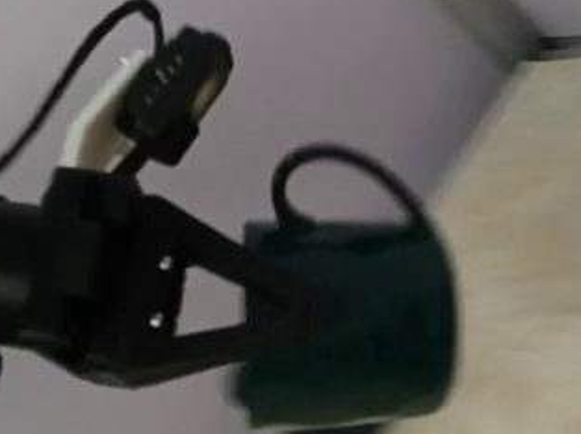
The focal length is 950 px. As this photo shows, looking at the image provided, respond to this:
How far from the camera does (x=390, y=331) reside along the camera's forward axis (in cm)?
36.6

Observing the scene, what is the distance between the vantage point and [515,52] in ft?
2.72

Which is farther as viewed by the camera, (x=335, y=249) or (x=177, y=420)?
(x=177, y=420)

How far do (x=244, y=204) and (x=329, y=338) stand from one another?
39.7cm

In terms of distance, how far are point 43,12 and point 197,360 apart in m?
0.41

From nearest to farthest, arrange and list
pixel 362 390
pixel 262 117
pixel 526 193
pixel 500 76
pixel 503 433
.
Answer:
pixel 362 390 < pixel 503 433 < pixel 526 193 < pixel 262 117 < pixel 500 76

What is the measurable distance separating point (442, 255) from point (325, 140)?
40.6 centimetres

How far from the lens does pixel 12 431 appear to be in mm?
687

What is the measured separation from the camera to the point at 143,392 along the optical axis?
72.8cm

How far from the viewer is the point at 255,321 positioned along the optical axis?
0.35m

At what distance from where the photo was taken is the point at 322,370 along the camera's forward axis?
36.5cm

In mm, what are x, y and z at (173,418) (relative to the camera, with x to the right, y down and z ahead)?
(-92, 158, 740)

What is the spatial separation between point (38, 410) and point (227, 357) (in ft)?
1.29

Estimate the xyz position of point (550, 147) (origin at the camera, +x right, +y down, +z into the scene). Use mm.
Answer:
(195, -51, 693)

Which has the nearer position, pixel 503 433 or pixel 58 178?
pixel 58 178

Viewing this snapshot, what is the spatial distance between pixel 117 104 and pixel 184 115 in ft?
0.09

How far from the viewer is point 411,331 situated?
1.204 feet

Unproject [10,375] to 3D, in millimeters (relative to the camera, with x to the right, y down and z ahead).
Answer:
(-205, 116, 683)

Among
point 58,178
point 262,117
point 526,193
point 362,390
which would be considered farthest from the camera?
point 262,117

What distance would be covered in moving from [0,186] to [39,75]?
8.5cm

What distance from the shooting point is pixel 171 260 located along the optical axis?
13.69 inches

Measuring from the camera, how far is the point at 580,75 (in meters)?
0.73

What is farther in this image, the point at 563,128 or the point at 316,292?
the point at 563,128
